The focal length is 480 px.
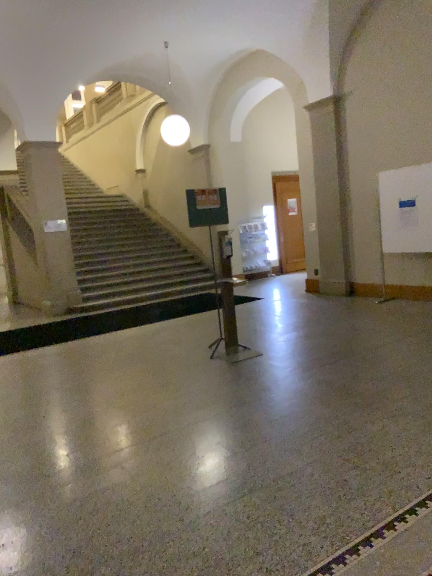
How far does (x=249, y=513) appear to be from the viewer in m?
2.30

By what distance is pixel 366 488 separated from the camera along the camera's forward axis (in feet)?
7.89

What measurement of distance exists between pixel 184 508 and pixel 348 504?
798 mm

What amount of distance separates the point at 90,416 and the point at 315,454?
1.82 m

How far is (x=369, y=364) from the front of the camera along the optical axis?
14.0 ft

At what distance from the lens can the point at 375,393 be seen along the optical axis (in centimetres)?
362

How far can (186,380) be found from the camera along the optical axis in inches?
174

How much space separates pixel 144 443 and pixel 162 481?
539 mm

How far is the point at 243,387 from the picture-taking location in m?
4.10

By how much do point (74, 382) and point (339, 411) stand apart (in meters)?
2.61

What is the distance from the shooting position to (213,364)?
4.83 metres

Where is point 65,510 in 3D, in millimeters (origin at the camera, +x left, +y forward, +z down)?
(769, 2465, 1176)

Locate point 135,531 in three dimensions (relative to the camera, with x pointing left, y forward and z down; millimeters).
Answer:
(373, 2238, 1162)

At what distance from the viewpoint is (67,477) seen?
2.82m

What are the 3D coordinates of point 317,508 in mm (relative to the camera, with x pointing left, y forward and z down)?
(-484, 2275, 1074)

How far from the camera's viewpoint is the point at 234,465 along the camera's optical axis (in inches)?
109

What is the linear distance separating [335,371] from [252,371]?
761 mm
